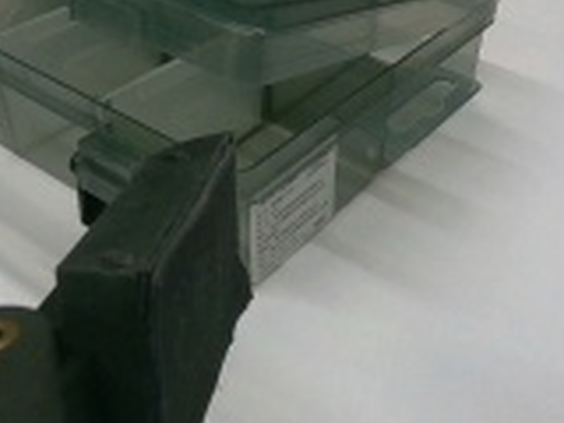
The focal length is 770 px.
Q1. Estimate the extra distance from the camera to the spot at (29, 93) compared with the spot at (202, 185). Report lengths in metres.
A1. 0.133

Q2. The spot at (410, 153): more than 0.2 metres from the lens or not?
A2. yes

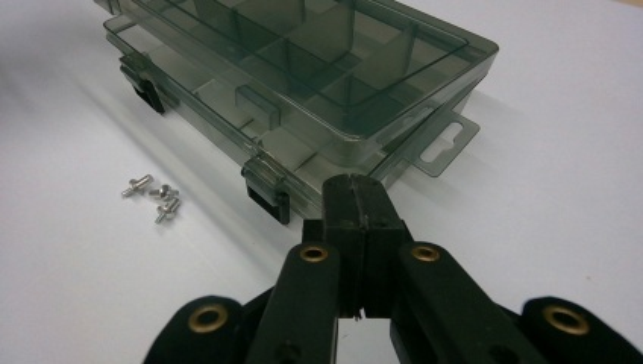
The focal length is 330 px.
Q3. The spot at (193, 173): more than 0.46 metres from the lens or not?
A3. no

